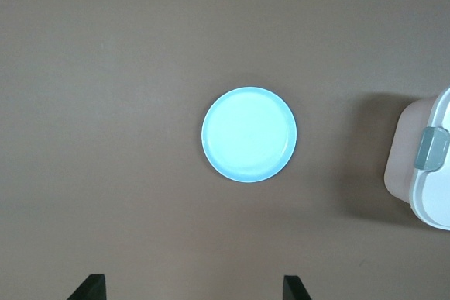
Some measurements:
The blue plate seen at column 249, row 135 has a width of 0.19 meters.
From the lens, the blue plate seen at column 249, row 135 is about 0.60 meters away.
